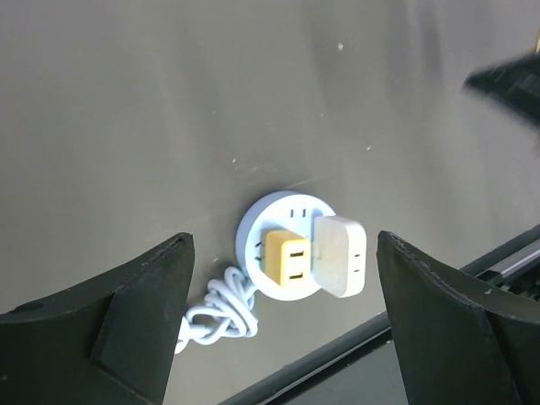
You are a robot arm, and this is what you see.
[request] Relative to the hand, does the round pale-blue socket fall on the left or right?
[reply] left
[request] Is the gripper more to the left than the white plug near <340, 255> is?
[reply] yes
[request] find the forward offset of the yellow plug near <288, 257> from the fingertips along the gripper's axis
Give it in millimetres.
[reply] 61
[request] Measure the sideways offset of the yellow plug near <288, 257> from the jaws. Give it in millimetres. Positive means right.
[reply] +4
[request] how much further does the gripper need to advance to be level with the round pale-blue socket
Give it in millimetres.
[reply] 93
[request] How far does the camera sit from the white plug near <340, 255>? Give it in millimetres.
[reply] 298
